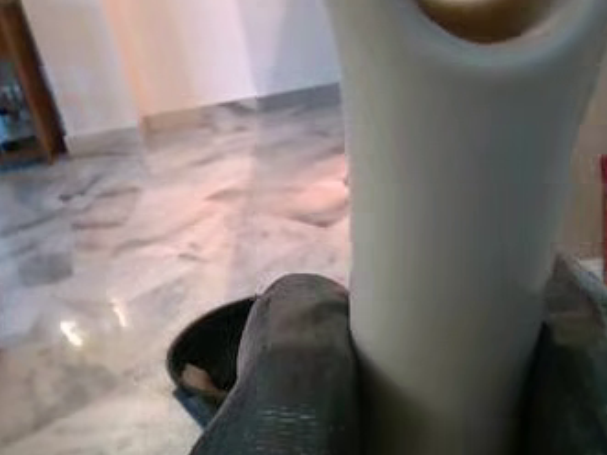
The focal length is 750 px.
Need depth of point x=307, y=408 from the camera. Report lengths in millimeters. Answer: 66
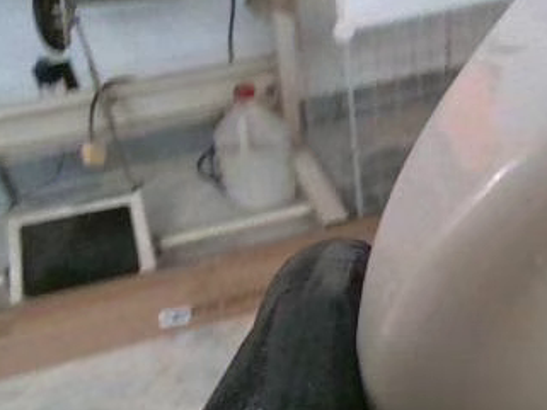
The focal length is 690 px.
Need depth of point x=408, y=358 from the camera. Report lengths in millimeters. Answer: 58
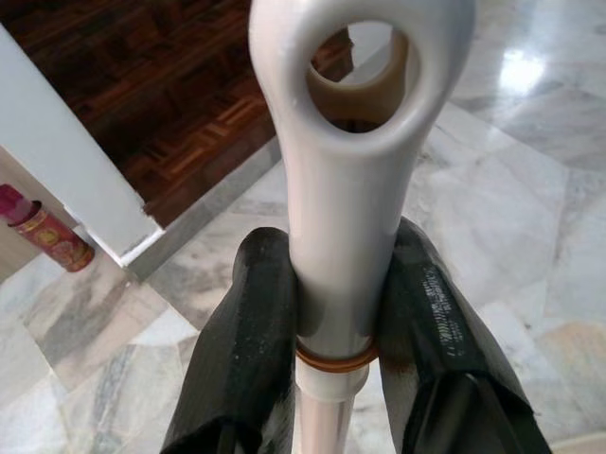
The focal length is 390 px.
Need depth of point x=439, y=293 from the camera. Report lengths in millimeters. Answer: 68
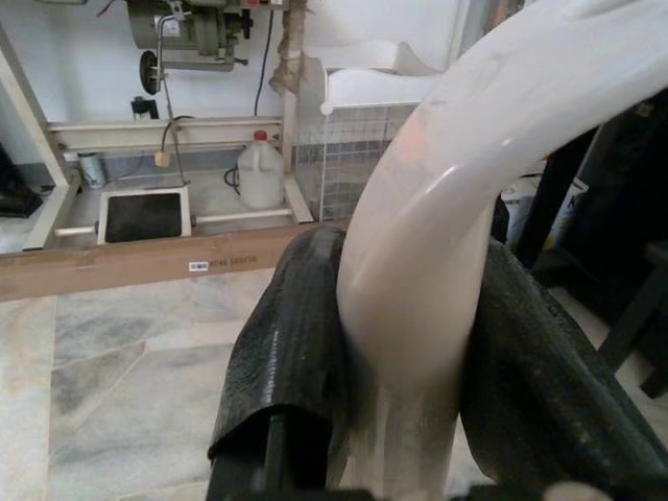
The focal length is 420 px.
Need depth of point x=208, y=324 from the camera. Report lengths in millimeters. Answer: 1039
